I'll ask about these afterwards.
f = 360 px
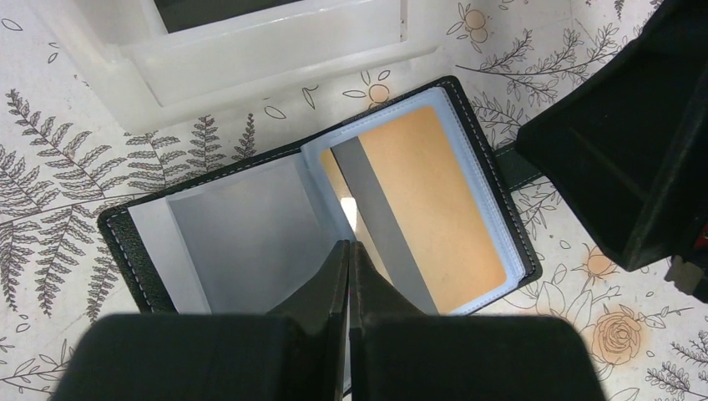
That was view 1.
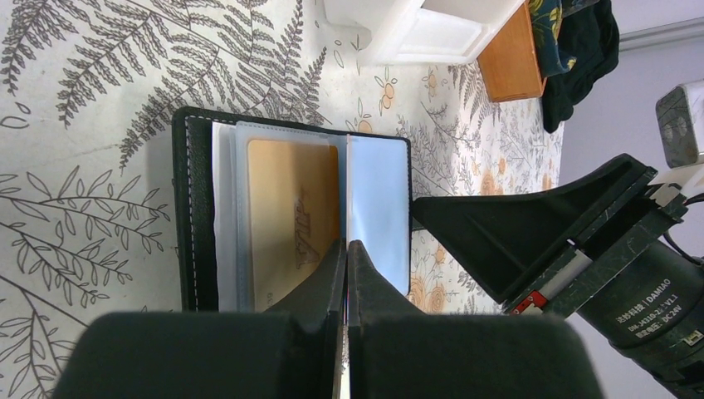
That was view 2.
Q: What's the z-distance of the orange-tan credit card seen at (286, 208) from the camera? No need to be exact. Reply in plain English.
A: Its depth is about 0.14 m.
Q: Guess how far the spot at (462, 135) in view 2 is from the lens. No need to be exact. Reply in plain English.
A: Somewhere near 0.31 m.
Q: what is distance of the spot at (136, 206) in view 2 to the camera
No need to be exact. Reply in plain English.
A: About 0.11 m from the camera.
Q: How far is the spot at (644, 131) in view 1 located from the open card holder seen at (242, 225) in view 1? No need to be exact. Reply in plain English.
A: Estimated: 0.14 m.
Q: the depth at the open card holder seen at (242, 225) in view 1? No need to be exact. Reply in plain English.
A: Its depth is about 0.15 m.
